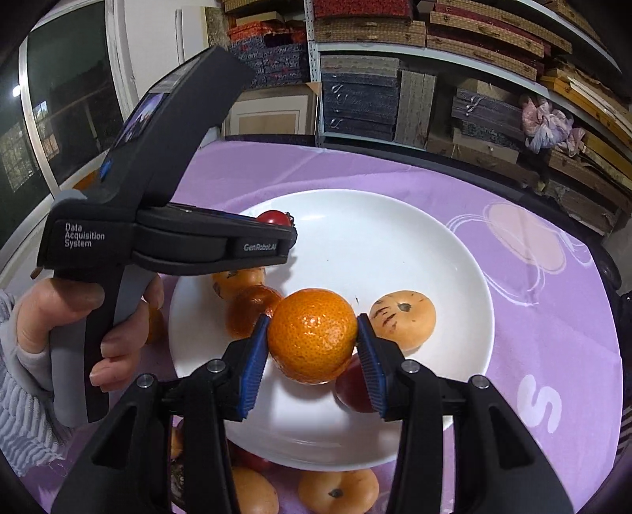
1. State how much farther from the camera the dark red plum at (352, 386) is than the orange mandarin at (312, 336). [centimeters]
2.0 centimeters
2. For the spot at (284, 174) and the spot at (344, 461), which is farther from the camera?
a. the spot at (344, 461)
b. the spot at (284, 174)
b.
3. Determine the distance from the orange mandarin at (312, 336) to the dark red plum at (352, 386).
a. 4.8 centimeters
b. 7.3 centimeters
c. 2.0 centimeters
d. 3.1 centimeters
a.
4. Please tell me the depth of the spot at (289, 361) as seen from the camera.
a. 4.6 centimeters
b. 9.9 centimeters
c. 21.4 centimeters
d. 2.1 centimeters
b.
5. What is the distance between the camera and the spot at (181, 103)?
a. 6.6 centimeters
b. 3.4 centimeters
a.
